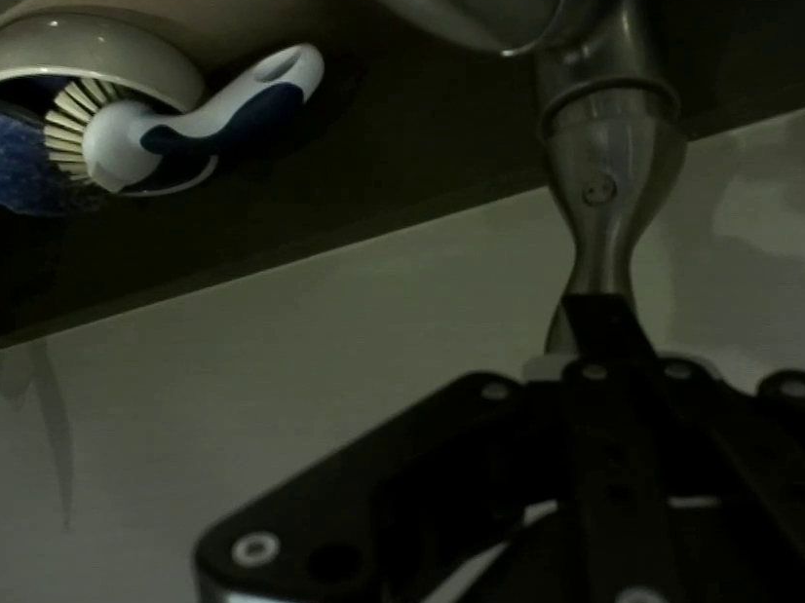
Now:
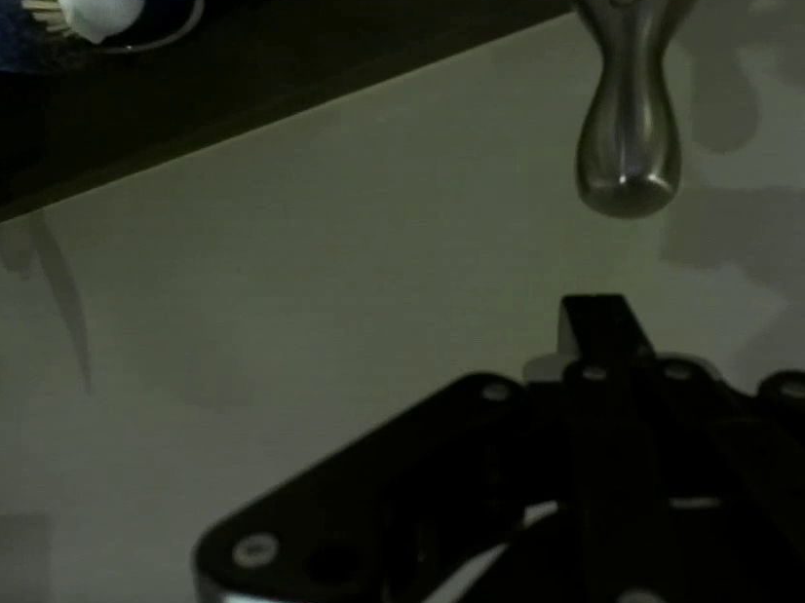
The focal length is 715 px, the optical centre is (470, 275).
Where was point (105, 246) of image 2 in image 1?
[102, 378]
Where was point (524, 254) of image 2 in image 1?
hidden
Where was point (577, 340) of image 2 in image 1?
on the gripper
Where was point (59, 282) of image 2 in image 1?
[53, 412]
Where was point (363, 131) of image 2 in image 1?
[360, 279]
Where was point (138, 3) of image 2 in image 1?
[157, 158]
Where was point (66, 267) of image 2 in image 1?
[61, 397]
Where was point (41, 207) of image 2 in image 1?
[44, 336]
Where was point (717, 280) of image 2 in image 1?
hidden
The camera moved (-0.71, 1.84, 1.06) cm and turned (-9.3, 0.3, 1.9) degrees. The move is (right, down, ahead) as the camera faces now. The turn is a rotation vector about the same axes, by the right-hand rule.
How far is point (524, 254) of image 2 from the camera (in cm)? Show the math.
In image 1: hidden, so can't triangulate
Depth by eye ≈ 33.8 cm
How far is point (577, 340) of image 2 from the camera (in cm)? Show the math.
In image 1: it moves with the camera, so can't triangulate
Depth by eye ≈ 14.7 cm
